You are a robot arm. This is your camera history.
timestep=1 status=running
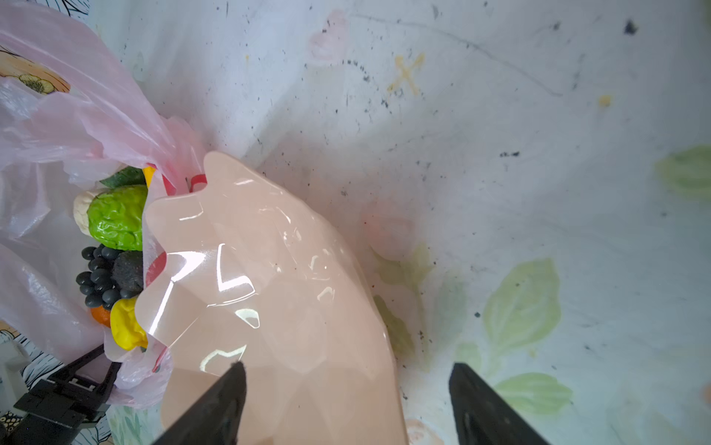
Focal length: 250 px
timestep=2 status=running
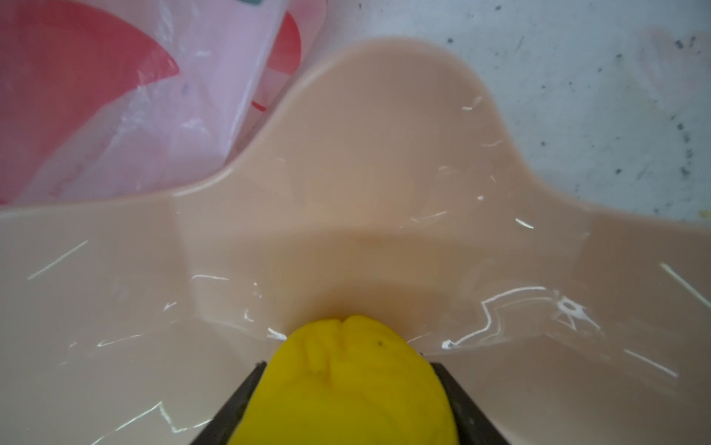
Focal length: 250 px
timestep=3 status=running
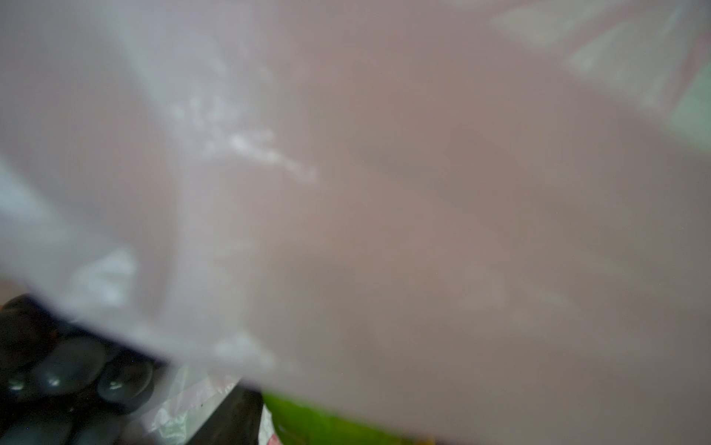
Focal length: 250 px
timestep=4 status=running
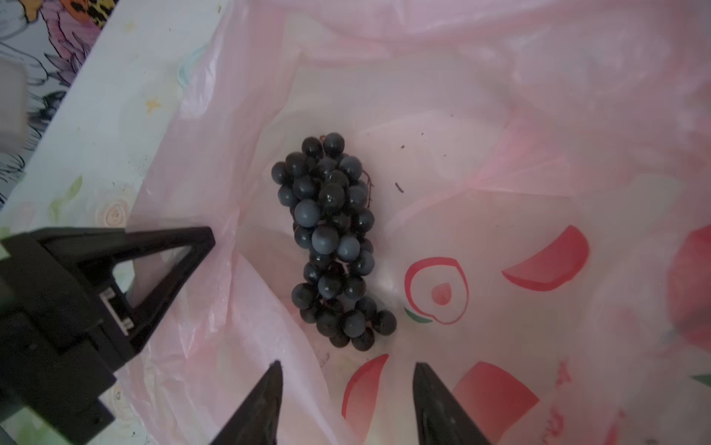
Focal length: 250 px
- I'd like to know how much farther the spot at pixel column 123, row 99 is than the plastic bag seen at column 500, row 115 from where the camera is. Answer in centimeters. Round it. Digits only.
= 10
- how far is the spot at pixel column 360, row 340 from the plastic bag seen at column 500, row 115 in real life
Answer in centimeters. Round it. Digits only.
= 21
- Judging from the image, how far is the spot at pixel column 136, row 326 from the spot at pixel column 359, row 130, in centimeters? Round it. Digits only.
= 22
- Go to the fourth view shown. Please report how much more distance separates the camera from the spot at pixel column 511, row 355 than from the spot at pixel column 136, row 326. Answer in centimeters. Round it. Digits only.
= 5
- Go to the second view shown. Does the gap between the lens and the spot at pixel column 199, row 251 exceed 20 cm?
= No.
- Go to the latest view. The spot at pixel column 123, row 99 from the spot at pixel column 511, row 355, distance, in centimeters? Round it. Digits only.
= 50
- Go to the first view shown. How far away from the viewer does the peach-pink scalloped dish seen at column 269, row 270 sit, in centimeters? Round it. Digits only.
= 19
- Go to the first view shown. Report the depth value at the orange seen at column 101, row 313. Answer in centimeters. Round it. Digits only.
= 35
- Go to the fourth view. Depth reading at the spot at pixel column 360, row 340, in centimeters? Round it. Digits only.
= 19
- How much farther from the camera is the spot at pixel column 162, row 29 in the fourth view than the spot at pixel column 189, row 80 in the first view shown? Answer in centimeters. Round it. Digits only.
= 6
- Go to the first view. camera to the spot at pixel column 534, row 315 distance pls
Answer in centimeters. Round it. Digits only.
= 13
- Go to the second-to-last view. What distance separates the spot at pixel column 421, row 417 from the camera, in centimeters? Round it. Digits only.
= 13
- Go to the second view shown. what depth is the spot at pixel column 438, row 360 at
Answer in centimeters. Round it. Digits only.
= 10
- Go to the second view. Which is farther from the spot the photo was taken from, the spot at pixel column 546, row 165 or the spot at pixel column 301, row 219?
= spot at pixel column 546, row 165
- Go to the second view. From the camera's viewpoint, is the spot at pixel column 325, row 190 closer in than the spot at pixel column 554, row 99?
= Yes.
